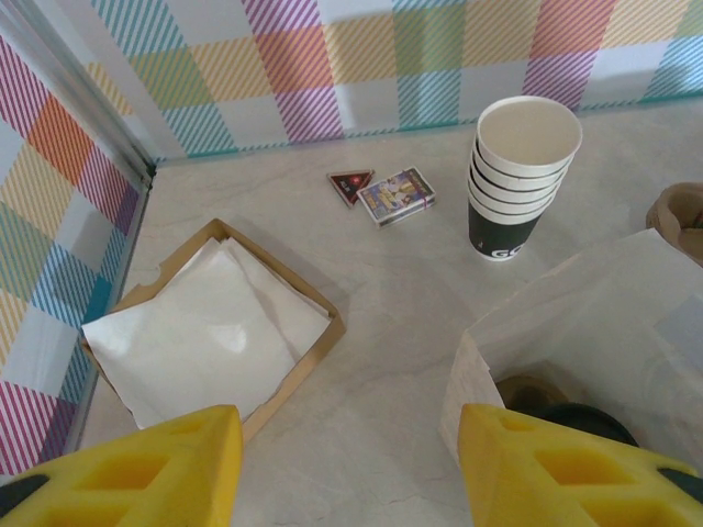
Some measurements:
### Estimate the camera's range to the point at (614, 393). (Unit: millimetres) A rough figure will do.
301 mm.

### What depth would a depth sensor at the camera report for the bag at (593, 318) (millimetres)? A rough figure will do.
279 mm.

### Guess how far the napkin tray at (210, 329) is from the lens. (Unit: millimetres) A rough figure will do.
484 mm.

### What's the as-the-crow-flies distance from the bag at (593, 318) to the napkin tray at (210, 329) (millimetres)? A rough figure will do.
377 mm.

### In terms of distance to the camera, which is greater: the point at (170, 160) or the point at (334, 312)?
The point at (170, 160).

### Range to the point at (581, 264) (millimetres)? A rough figure will do.
222 mm.

